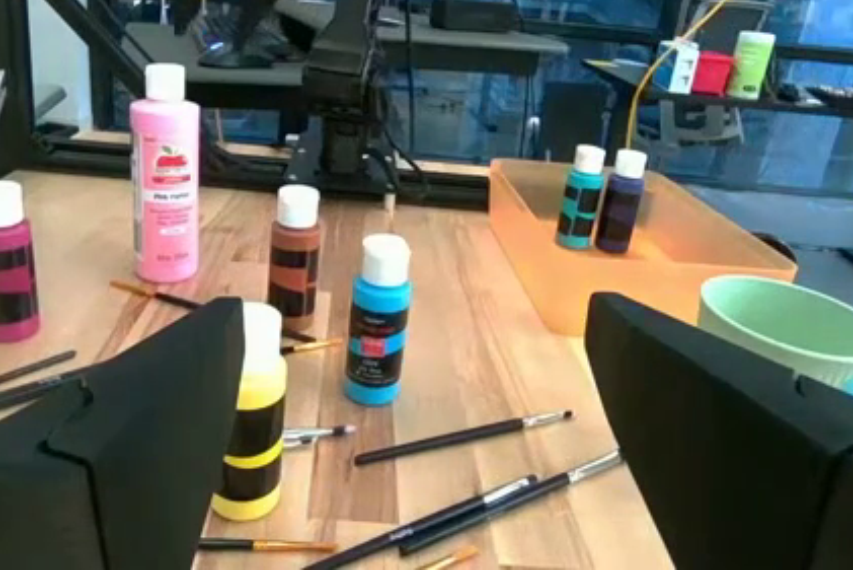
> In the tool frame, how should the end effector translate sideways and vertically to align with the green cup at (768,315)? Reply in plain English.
Aligning the claw with the green cup at (768,315) in the tool frame takes 0.207 m right and 0.124 m down.
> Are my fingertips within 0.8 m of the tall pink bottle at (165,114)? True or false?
True.
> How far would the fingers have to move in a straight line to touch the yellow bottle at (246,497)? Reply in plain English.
Distance from the claw tips to the yellow bottle at (246,497) is estimated at 0.230 m.
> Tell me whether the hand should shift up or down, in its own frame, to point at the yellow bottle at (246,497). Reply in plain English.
In the end effector's frame, the vertical direction toward the yellow bottle at (246,497) is down.
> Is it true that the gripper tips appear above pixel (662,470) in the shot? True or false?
True.
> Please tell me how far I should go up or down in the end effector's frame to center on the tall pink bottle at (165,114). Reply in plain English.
The TCP, moving up or down in the end effector's frame to center on the tall pink bottle at (165,114), needs to go 0.049 m down.
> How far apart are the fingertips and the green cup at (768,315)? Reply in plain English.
Right now, the green cup at (768,315) is 0.321 m from the gripper tips.
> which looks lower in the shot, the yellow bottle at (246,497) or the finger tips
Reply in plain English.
In the shot, the yellow bottle at (246,497) appears lower than the finger tips.
